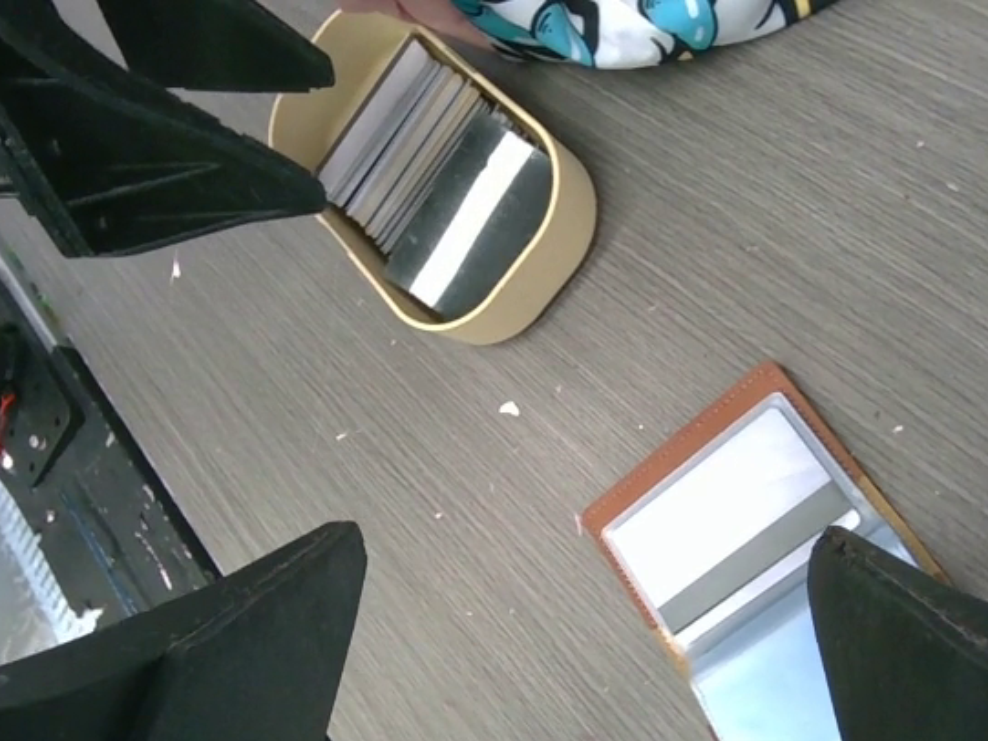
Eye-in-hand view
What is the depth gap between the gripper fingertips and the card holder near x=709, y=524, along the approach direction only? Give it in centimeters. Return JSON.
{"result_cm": 9.1}
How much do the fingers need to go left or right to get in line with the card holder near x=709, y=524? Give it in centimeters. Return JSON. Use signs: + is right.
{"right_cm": 4.7}
